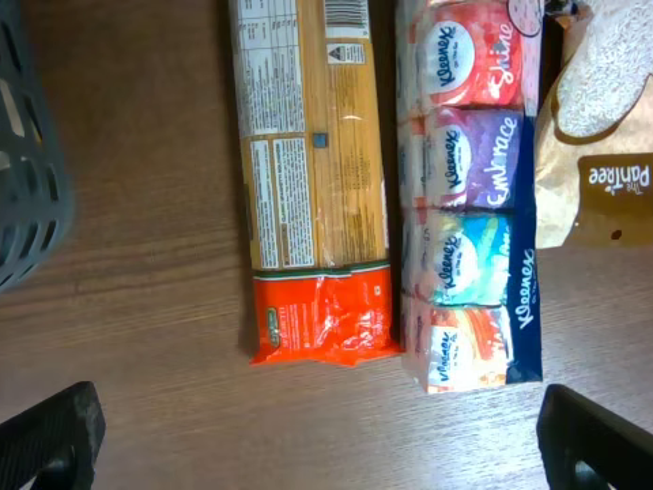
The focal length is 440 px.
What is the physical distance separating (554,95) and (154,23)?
0.834 ft

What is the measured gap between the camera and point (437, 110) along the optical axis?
0.24 m

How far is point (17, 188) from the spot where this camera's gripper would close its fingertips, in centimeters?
17.0

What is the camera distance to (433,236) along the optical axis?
0.821ft

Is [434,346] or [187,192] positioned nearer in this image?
[434,346]

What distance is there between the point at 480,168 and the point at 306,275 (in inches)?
4.50

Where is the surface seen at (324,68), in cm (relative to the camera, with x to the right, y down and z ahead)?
(-0.1, -10.1, 25.2)

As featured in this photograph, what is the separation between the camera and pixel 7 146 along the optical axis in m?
0.18

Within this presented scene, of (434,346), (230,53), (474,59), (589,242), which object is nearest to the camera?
(474,59)

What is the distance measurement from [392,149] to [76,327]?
0.24 meters

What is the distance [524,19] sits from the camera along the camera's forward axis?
9.08 inches

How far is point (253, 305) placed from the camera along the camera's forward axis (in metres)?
0.29

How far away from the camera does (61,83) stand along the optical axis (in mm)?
268

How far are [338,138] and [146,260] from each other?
0.477 feet

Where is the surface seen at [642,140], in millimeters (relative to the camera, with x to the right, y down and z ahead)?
(216, -71, 300)

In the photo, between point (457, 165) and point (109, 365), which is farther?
point (109, 365)

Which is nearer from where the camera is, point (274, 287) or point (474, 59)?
point (474, 59)

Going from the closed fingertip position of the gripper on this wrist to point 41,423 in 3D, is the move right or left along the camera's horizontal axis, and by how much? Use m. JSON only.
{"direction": "left", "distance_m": 0.048}

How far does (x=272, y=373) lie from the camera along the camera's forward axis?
30.0 cm

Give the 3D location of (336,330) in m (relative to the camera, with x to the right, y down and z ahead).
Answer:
(0.006, 0.052, 0.269)

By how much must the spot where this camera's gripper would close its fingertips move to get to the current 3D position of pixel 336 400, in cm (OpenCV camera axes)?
(0.8, 7.4, 21.2)

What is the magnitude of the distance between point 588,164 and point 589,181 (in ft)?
0.04

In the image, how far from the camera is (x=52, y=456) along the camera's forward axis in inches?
3.06

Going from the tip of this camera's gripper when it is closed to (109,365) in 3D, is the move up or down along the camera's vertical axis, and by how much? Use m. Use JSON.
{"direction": "down", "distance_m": 0.045}

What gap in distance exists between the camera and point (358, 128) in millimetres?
261

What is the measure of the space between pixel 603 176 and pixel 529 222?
0.09m

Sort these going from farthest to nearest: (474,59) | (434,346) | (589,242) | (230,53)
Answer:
(589,242) → (230,53) → (434,346) → (474,59)
